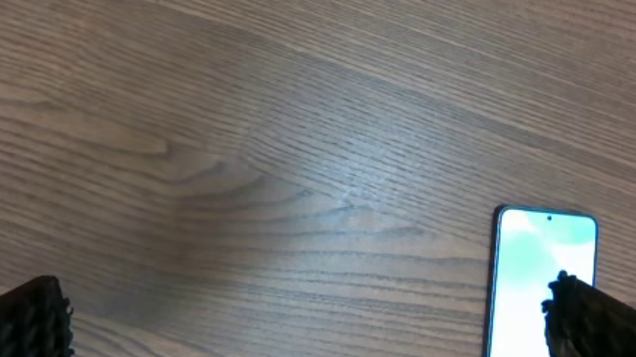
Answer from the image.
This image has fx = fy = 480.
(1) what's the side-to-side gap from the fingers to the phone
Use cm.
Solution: right 17.5
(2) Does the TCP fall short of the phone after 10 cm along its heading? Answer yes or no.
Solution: Yes
